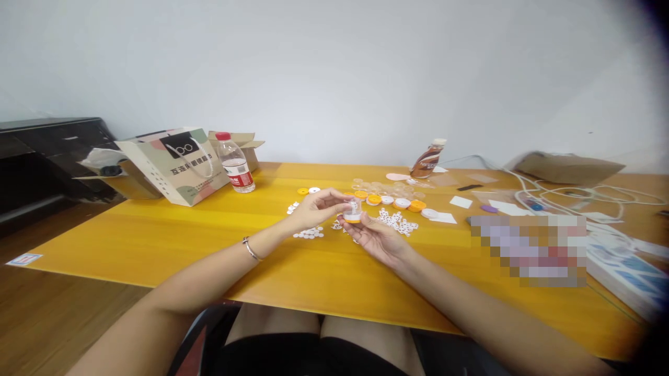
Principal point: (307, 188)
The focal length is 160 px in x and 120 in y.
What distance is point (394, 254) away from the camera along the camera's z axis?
23.8cm

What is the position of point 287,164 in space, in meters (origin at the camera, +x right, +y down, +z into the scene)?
(-0.084, -0.136, 0.704)

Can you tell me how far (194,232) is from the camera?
36.3 cm

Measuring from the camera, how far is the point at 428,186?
516 millimetres

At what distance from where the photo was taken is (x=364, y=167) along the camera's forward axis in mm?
656

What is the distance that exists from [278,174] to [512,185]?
76.7 cm

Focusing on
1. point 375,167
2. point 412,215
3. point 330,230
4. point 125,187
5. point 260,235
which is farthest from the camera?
point 375,167

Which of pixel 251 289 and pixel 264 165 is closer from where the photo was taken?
pixel 251 289

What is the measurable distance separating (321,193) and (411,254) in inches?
6.68

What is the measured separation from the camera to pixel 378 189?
0.475m

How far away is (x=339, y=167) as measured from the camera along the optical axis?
0.665 metres

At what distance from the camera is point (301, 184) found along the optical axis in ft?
1.811

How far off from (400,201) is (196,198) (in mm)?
557

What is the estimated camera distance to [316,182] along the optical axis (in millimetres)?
559

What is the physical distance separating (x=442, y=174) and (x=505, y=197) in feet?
0.586

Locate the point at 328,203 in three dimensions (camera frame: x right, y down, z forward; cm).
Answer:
(3.8, 3.7, 29.8)

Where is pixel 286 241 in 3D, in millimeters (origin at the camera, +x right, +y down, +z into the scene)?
(-43, 146, 344)

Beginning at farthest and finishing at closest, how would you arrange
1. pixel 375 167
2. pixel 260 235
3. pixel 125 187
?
pixel 375 167 > pixel 125 187 > pixel 260 235

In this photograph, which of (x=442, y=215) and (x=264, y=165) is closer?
(x=442, y=215)

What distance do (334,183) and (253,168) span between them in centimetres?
33.9

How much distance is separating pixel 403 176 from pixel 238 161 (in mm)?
532

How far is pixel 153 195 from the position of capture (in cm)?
50.0

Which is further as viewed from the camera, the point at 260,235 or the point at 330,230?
the point at 330,230
